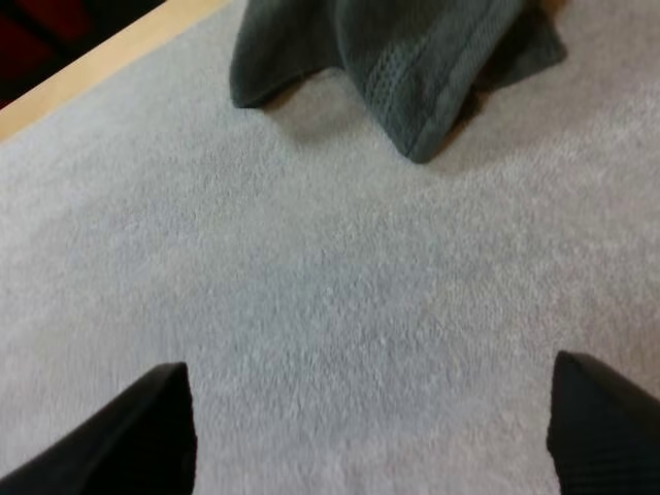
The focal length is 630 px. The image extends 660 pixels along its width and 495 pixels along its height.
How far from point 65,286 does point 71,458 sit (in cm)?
52.2

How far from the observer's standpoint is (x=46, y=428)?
0.505 m

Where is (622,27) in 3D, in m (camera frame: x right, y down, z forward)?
(0.158, -0.127, 0.351)

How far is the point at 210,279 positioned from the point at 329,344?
4.78 inches

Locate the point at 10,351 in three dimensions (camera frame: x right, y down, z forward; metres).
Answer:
(-0.293, 0.085, 0.568)

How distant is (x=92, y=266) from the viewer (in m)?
0.543

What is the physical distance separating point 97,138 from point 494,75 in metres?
0.393

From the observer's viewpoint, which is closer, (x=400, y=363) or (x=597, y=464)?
(x=597, y=464)

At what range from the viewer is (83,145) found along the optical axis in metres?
0.614

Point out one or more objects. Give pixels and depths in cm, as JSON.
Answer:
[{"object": "crumpled towel", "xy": [414, 52], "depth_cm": 38.7}]

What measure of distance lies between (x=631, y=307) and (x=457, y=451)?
0.110 meters

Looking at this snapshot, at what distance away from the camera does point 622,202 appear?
317mm

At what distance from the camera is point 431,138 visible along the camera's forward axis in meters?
0.374

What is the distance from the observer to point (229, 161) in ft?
1.611

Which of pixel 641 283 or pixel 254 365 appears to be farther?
pixel 254 365

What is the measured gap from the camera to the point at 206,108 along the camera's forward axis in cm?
52.8

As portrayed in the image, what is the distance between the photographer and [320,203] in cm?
42.5
